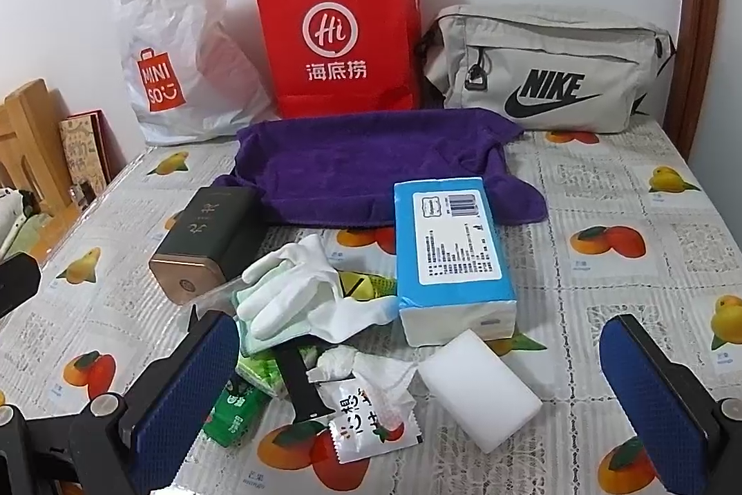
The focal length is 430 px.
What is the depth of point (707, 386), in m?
0.266
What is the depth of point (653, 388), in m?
0.075
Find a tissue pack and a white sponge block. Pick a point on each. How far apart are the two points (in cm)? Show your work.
Tissue pack: pixel (454, 285), depth ≈ 31.5 cm
White sponge block: pixel (489, 401), depth ≈ 26.0 cm
Difference in the image plane ≈ 7.3 cm
Depth difference = 31.5 − 26.0 = 5.5 cm
Distance = √(difference in the image plane² + depth difference²) = √(7.3² + 5.5²) = 9.1 cm
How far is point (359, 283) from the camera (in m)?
0.359
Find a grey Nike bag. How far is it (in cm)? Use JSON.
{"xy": [547, 67], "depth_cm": 56.5}
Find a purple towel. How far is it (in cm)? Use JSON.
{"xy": [328, 170], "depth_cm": 54.9}
